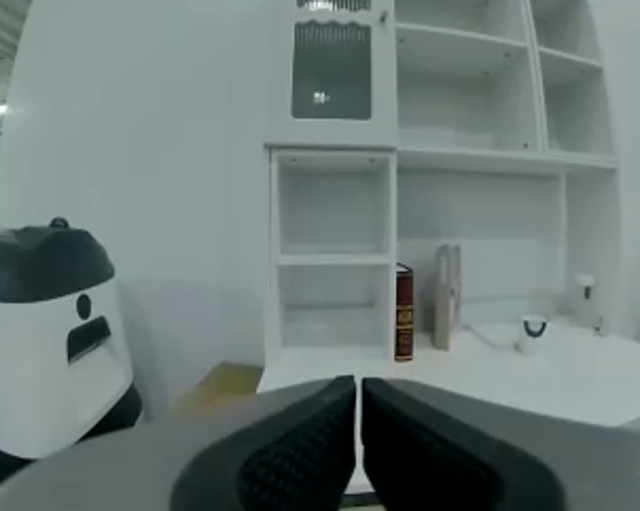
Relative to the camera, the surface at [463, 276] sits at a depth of 98 cm.
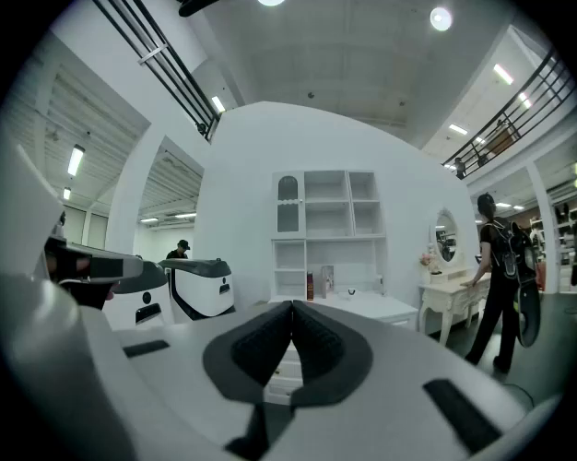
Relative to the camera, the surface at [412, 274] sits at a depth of 116 cm.
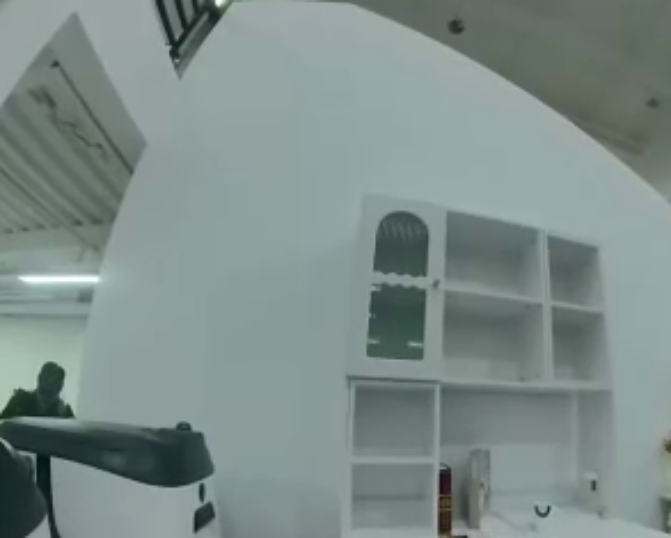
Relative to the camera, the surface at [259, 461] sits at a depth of 122 cm.
